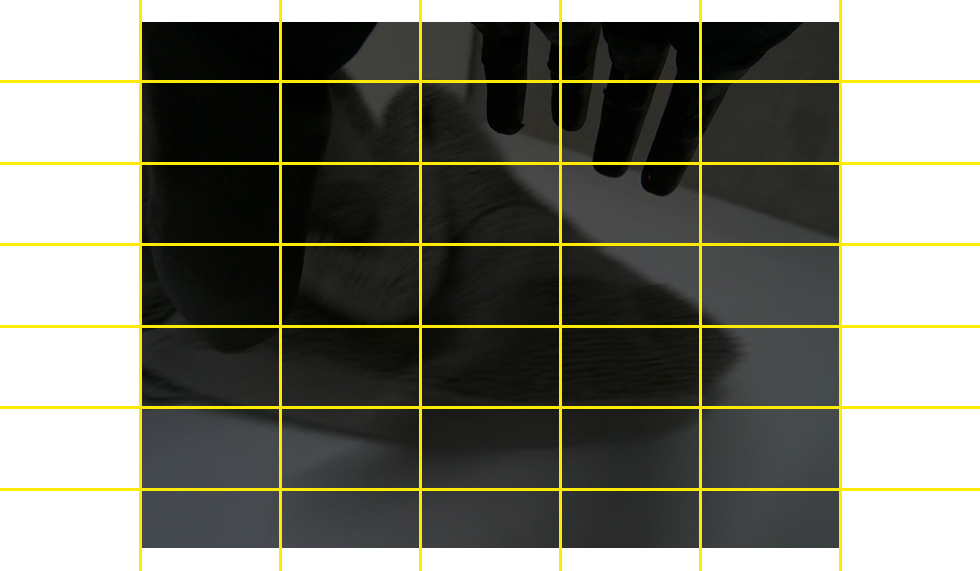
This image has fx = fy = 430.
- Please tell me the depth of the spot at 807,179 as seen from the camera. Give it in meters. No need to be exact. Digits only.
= 0.50
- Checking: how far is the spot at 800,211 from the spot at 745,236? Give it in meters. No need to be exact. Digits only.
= 0.10
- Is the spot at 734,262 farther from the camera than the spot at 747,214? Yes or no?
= no
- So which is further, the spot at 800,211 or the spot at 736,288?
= spot at 800,211
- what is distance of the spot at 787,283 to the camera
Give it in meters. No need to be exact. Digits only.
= 0.39
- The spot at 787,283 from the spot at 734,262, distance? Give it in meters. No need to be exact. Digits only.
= 0.05
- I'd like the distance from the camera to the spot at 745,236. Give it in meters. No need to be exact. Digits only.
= 0.48
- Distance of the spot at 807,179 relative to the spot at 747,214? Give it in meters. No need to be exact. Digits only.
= 0.07
